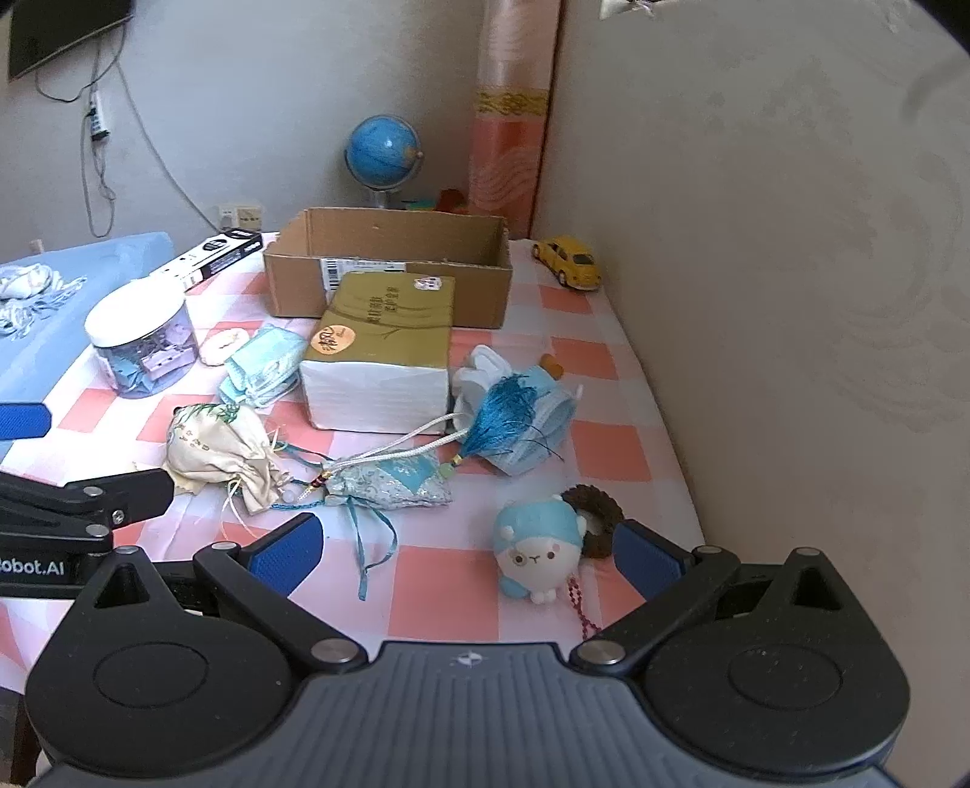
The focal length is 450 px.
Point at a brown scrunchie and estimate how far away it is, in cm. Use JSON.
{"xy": [591, 499], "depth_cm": 26.3}
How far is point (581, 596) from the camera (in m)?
0.228
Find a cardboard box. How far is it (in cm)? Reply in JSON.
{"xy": [328, 242], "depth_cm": 48.1}
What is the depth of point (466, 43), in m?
0.969
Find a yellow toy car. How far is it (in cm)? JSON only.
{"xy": [564, 256], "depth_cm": 50.3}
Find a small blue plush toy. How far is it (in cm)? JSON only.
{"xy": [537, 545], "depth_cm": 20.8}
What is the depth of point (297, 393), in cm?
33.6
